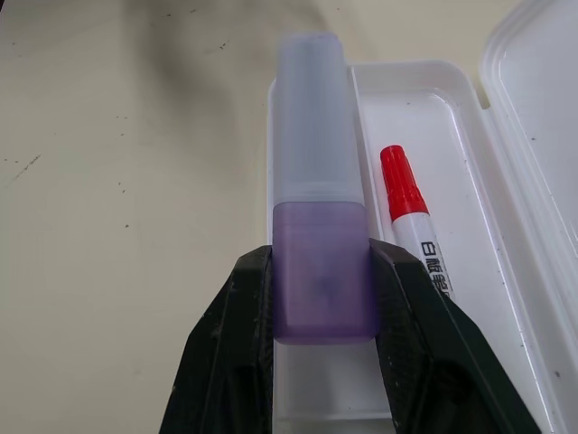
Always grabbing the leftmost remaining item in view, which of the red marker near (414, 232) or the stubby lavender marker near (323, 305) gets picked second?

The red marker.

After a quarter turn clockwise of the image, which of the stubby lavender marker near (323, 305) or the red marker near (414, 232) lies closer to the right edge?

The red marker.

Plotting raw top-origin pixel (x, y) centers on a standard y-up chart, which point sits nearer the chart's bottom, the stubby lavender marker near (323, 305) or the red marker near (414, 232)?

The red marker.

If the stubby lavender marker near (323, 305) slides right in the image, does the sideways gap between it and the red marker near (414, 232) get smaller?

Yes.

